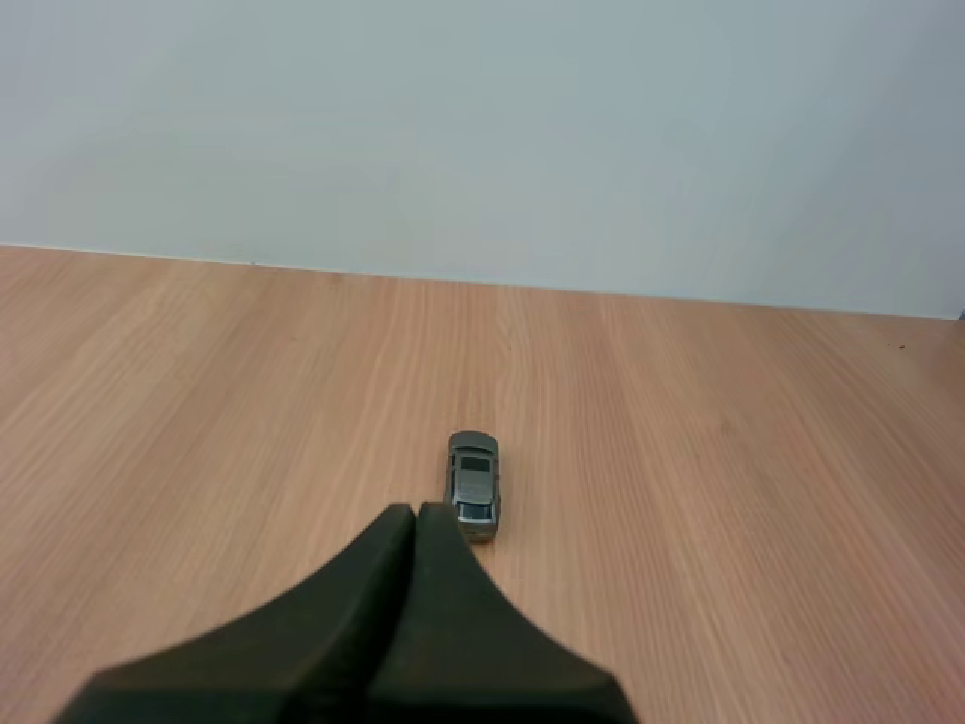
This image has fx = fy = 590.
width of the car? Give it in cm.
2.4
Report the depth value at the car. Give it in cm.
29.6
